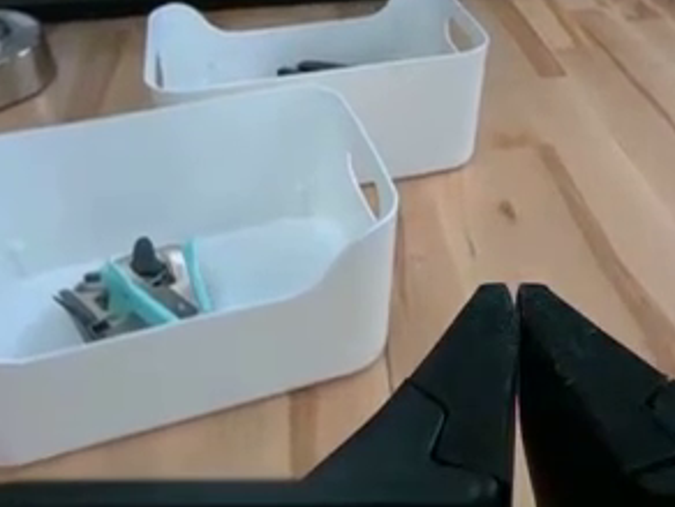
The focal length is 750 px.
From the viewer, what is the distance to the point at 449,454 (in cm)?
6.2

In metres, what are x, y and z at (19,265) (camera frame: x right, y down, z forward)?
(-0.157, 0.005, 0.409)

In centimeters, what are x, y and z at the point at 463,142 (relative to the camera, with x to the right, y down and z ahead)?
(7.9, -6.9, 46.0)

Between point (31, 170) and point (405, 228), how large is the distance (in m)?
0.19

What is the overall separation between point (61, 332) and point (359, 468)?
0.34 m

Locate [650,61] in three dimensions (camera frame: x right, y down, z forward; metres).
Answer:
(0.251, -0.154, 0.565)

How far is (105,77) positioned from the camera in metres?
0.61

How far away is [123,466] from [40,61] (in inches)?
15.31

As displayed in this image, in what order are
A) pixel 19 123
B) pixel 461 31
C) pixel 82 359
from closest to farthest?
1. pixel 82 359
2. pixel 461 31
3. pixel 19 123

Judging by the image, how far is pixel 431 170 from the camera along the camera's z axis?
0.47 m

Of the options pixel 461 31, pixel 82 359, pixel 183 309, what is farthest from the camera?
pixel 461 31

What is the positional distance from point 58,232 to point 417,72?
0.675ft

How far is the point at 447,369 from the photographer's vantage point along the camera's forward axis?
7.8 cm

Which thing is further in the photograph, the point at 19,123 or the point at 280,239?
the point at 19,123

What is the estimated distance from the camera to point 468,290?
1.249ft

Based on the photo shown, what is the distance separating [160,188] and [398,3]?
0.770ft

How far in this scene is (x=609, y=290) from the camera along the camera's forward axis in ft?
1.21

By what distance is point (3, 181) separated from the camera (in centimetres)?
38.6

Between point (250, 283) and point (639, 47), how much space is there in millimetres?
396

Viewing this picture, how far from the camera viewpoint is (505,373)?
0.251ft

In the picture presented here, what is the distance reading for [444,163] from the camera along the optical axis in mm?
465

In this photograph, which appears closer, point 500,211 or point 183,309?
point 183,309

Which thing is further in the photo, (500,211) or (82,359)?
(500,211)
